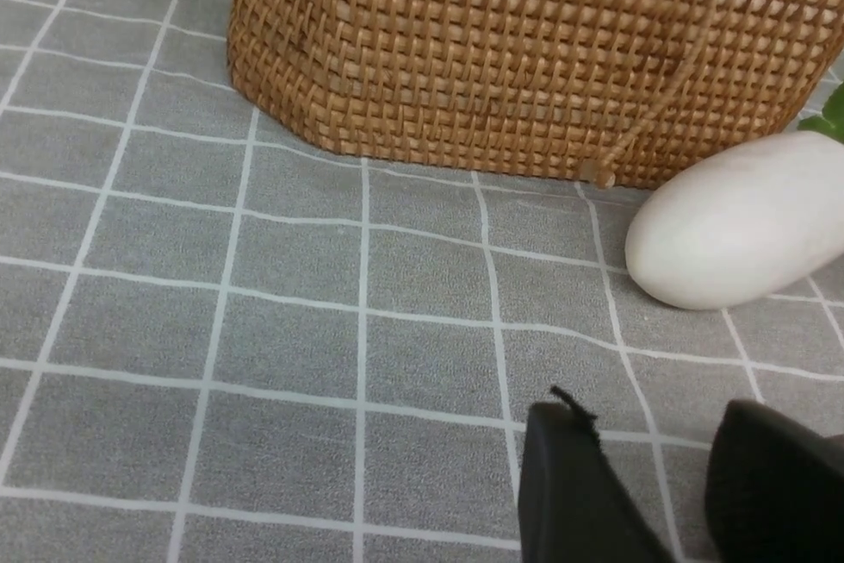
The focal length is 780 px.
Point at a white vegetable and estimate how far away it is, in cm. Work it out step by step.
Position in the image: (768, 208)
Edges: (720, 154), (779, 289)
Size in pixels = √((779 - 720)² + (289 - 154)²) = 147 px
Real size ≈ 5.5 cm
Depth = focal length × real size / size in pixels = 780 × 5.5 / 147 = 29.2 cm
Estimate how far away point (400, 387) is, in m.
0.25
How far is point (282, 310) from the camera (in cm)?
26.3
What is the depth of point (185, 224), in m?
0.28
